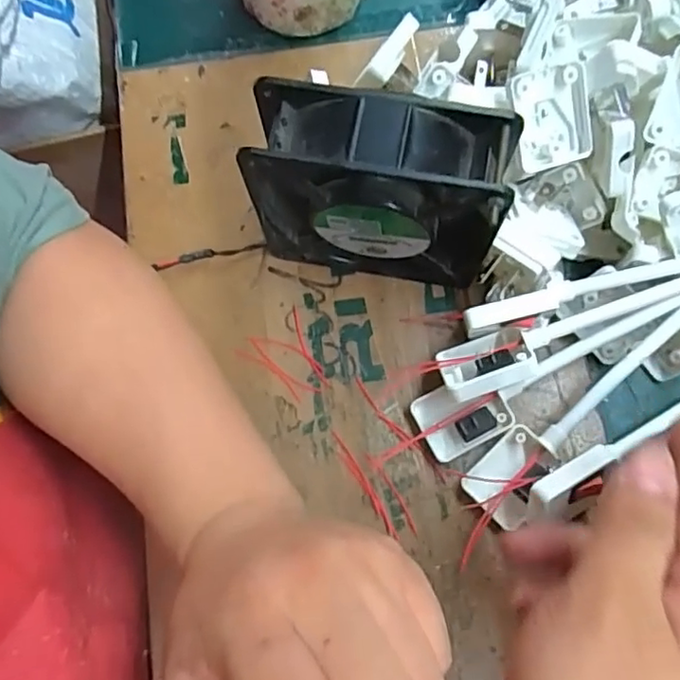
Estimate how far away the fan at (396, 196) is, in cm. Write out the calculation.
Edge pixels: (237, 163), (514, 200)
Physical size ~ 14.4 cm
Apparent size = sqrt((514 - 237)**2 + (200 - 163)**2) = 279 px
Focal length ~ 600 px
Distance = focal length * physical size / apparent size = 600 * 14.4 / 279 = 31.0 cm
